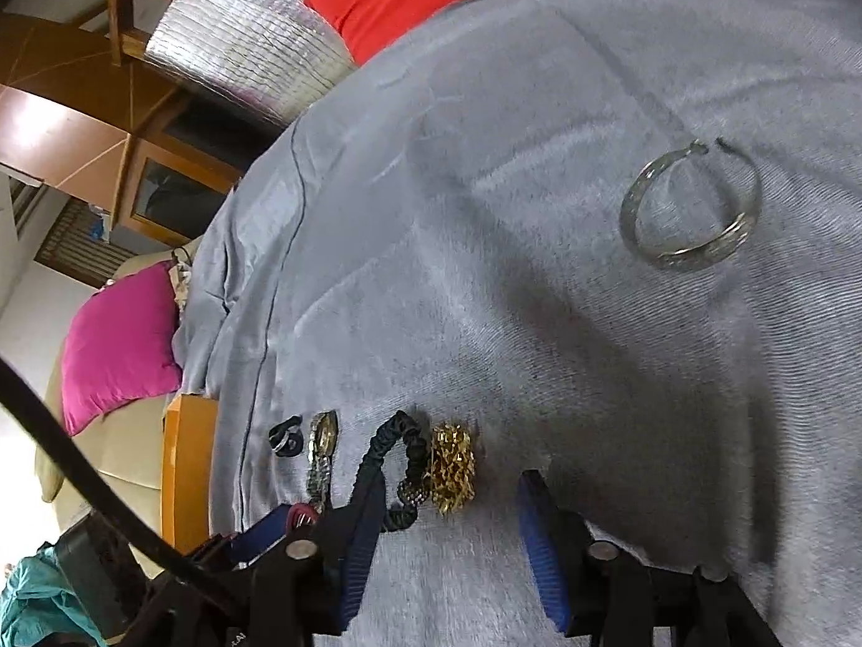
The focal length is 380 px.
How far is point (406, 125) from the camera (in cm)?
32.6
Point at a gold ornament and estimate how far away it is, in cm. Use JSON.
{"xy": [454, 467], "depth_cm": 15.1}
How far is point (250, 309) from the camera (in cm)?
45.9
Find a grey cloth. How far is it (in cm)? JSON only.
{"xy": [423, 251], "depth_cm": 22.2}
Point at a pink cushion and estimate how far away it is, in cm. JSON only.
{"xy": [118, 360], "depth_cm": 61.1}
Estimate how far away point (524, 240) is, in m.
0.169
